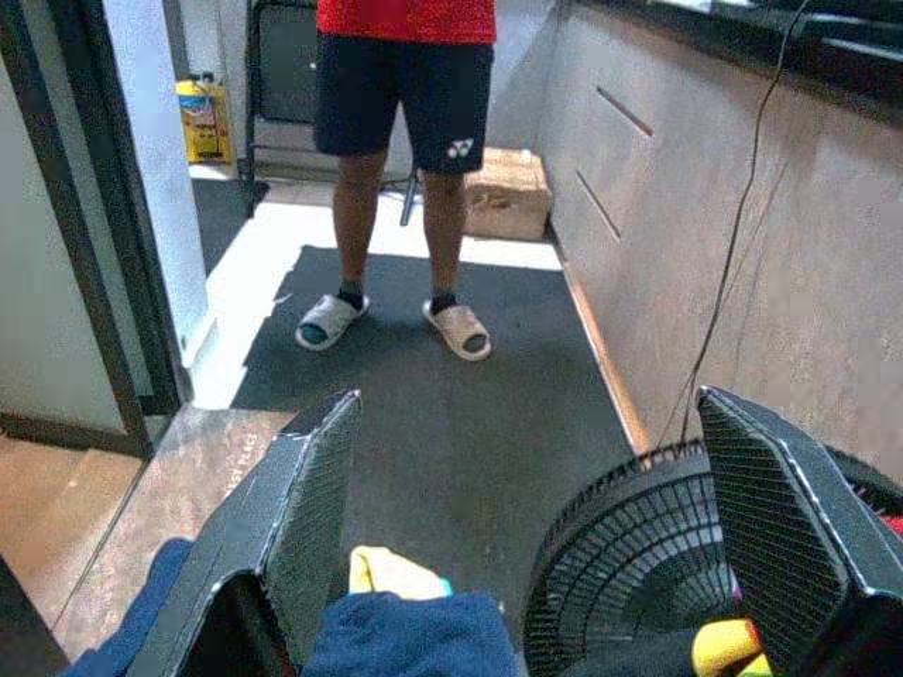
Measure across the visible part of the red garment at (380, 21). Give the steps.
Physical size ~ 33.4 cm
Edges: (318, 21), (494, 21)
Size in the image = 494 - 318 = 176 px
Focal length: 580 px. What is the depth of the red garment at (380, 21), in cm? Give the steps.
Distance = focal length * physical size / size in the image = 580 * 33.4 / 176 = 110.1 cm
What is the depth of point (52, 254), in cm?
85.2
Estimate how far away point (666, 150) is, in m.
1.166
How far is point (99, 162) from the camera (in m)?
0.861
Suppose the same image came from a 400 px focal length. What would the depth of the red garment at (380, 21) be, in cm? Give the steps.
Distance = focal length * physical size / size in the image = 400 * 33.4 / 176 = 75.9 cm
